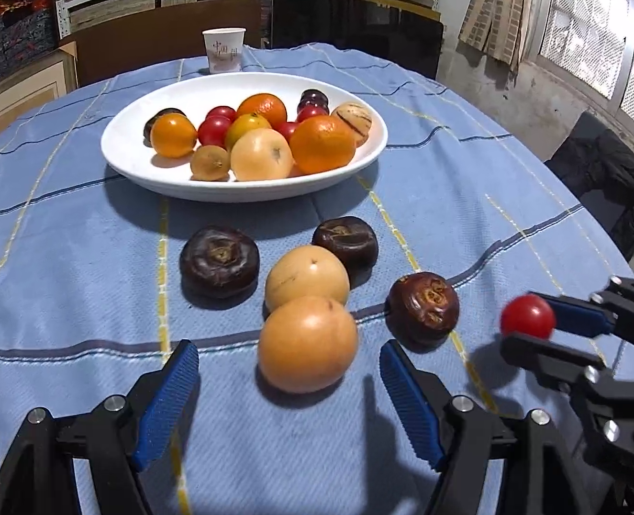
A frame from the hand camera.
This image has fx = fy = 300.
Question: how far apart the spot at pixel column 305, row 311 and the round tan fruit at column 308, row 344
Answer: approx. 1.3cm

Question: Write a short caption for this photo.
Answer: Robot grippers at work beside a dish of colourful fruit.

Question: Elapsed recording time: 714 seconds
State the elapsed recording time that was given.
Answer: 714 seconds

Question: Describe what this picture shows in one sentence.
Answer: Black grippers with blue pads reach over a table with a blue cloth, where dark and tan round fruits sit in front of a white dish filled with more fruit.

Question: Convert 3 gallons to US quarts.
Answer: 12 quarts

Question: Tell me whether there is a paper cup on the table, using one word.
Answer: Yes

